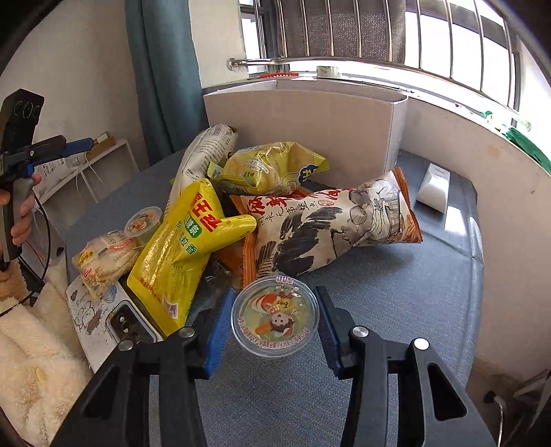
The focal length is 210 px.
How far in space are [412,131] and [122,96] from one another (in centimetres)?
121.3

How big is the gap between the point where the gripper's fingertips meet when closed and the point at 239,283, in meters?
0.044

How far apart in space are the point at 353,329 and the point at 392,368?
24 millimetres

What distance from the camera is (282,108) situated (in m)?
0.219

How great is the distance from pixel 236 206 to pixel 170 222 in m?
0.060

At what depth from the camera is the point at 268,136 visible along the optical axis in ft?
0.856

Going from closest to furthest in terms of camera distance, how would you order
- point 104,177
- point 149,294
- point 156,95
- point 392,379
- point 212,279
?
point 392,379, point 149,294, point 212,279, point 156,95, point 104,177

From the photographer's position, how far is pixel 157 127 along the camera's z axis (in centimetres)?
66.4

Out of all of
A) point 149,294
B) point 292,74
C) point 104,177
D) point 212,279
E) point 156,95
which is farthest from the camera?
point 104,177

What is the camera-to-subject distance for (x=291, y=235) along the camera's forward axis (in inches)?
5.63

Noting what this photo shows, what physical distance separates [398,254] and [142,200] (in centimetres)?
35.0

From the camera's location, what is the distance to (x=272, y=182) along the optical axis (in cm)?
17.0

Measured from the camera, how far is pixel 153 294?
0.474 ft

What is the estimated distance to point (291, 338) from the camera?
98mm

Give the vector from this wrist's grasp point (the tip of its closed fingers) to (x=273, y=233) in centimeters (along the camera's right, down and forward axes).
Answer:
(0.0, -3.9, 1.8)

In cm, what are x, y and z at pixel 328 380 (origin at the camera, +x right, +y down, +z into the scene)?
(3.6, 9.1, 11.0)

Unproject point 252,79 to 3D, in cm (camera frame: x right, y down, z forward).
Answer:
(-7.1, -58.4, 62.3)

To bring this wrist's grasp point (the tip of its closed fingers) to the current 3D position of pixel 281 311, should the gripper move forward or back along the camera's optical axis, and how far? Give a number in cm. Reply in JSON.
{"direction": "back", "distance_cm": 2.3}

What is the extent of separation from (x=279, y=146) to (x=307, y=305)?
0.143m

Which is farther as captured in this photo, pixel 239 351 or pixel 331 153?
pixel 331 153

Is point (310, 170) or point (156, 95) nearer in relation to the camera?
point (310, 170)

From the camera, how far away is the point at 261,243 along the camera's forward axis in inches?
5.92

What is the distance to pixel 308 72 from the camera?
2.779ft

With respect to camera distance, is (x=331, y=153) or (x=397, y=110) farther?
(x=331, y=153)

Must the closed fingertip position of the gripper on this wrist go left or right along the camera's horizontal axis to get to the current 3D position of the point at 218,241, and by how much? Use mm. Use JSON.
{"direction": "left", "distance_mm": 38}

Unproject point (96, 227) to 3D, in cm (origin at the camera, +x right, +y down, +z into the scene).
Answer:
(-27.9, -1.6, 25.3)

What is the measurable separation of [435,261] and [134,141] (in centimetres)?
124.6
